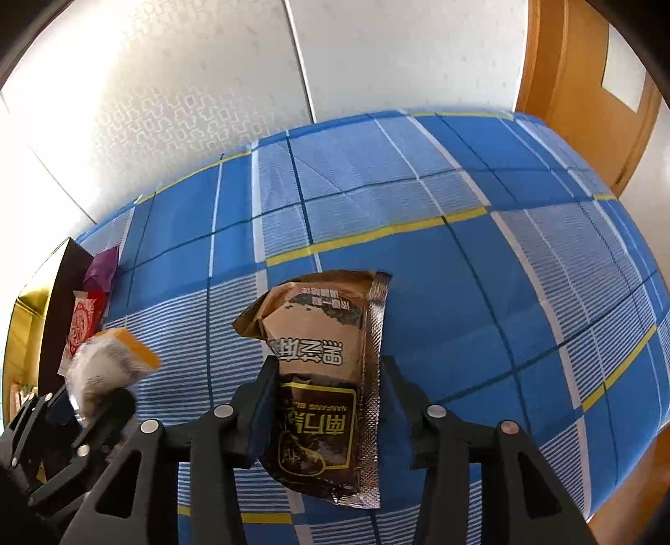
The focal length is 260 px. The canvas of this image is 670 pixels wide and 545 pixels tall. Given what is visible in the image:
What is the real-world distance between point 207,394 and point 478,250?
194 mm

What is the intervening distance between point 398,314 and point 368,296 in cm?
2.6

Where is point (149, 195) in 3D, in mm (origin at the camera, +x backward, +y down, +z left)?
(-248, -121, 227)

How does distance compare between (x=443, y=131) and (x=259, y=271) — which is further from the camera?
(x=443, y=131)

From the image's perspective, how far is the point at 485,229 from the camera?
15.5 cm

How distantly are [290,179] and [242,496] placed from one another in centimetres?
23.5

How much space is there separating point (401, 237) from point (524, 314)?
9.6 centimetres

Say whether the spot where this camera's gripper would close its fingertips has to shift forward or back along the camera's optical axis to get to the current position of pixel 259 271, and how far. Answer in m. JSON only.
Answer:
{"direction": "forward", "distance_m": 0.037}

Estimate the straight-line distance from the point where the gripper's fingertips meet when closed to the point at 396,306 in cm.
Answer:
4.7

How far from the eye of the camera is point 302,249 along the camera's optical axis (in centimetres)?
16.9

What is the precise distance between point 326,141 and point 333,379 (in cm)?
22.4

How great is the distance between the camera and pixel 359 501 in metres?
0.08

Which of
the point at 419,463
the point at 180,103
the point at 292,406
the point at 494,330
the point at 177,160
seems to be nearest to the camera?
the point at 419,463

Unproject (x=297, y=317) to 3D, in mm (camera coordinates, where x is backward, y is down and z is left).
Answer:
(-110, 11, 14)

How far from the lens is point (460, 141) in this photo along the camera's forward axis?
20.5cm

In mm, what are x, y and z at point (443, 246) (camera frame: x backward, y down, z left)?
(-154, -30, -74)

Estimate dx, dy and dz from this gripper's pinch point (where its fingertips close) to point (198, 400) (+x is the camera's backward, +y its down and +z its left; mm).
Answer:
(-3, 29, 82)

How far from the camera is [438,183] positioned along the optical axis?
18.0cm

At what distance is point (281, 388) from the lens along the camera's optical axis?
98 mm

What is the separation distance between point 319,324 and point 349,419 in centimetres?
4.2

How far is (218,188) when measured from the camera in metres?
0.22

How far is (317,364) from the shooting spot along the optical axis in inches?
3.98

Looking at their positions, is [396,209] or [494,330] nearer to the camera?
[494,330]

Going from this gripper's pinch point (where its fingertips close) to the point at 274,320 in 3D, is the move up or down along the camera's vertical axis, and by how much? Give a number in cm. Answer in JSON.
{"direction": "up", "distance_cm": 2.4}

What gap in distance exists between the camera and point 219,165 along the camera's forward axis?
0.788 feet

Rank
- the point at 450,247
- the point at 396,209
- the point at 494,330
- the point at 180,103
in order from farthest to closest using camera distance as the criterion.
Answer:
the point at 180,103, the point at 396,209, the point at 450,247, the point at 494,330

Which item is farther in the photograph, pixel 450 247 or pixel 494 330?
pixel 450 247
